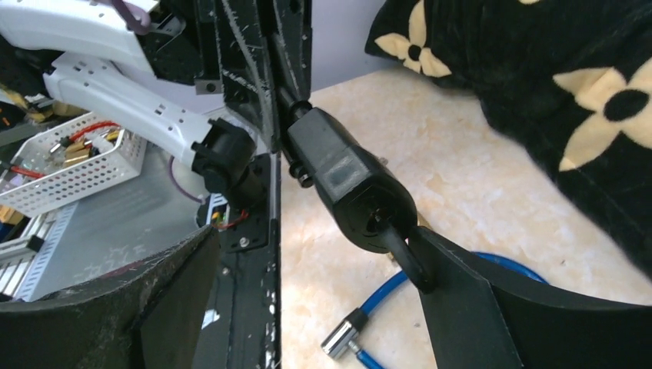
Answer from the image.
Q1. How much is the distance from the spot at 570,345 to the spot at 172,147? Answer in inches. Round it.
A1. ~18 in.

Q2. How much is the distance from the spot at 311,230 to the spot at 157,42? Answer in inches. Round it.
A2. ~12 in.

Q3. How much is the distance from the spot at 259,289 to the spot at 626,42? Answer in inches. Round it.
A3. ~19 in.

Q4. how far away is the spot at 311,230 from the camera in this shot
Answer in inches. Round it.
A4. ~20 in.

